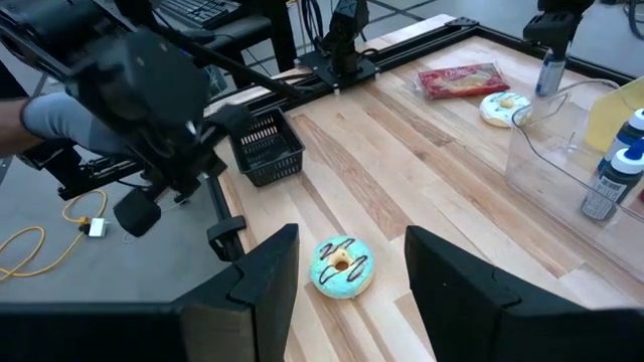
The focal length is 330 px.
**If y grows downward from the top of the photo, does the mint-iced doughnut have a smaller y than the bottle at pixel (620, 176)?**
no

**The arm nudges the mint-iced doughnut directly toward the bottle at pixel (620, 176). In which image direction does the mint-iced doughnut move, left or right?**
right

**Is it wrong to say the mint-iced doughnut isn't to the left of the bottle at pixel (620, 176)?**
yes

